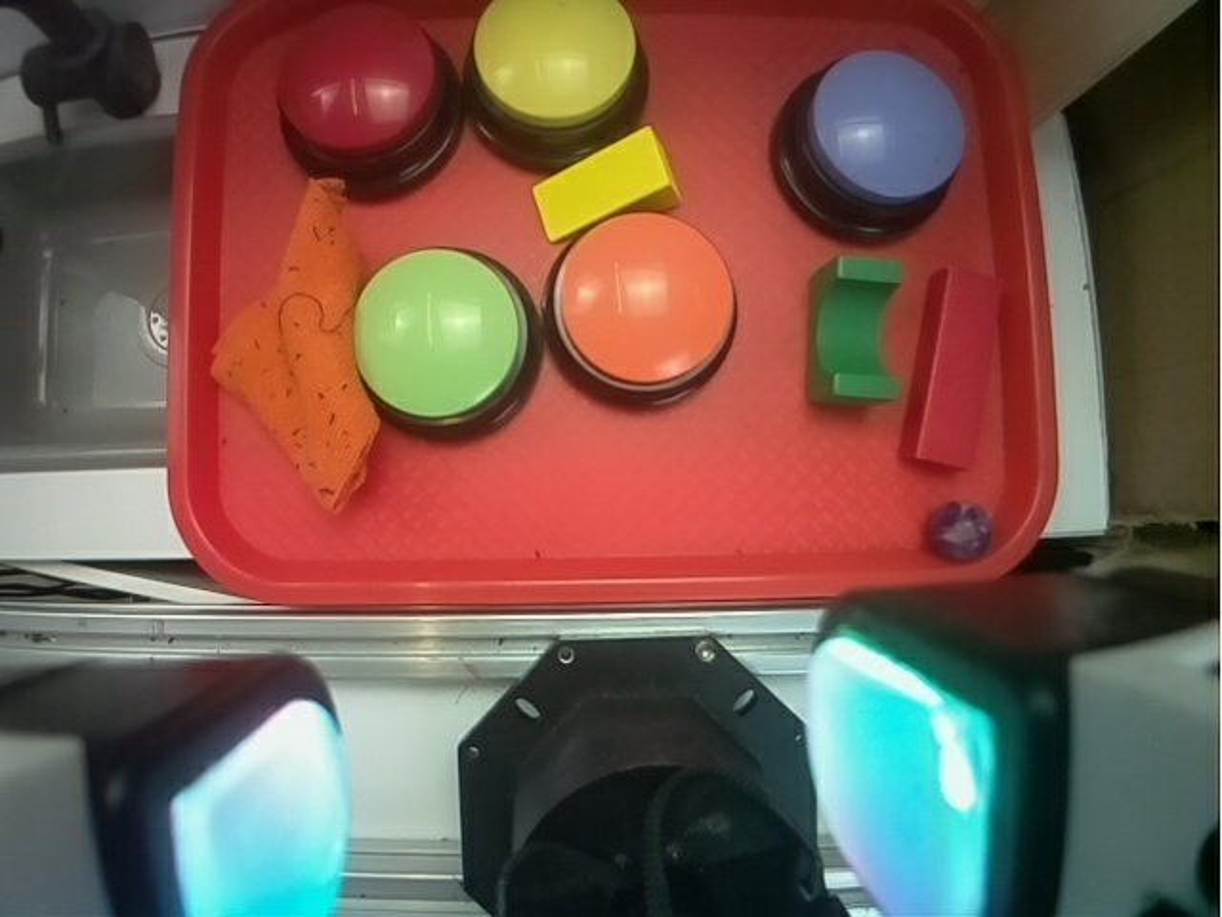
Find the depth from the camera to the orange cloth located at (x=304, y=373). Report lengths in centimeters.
25.2 cm
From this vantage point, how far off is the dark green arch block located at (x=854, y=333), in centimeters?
28.2 cm
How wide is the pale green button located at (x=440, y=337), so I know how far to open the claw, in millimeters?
72 mm
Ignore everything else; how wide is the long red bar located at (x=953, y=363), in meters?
0.035 m
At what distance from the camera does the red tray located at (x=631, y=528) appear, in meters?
0.291 m
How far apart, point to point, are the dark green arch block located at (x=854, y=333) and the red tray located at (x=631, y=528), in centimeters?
13.5 cm
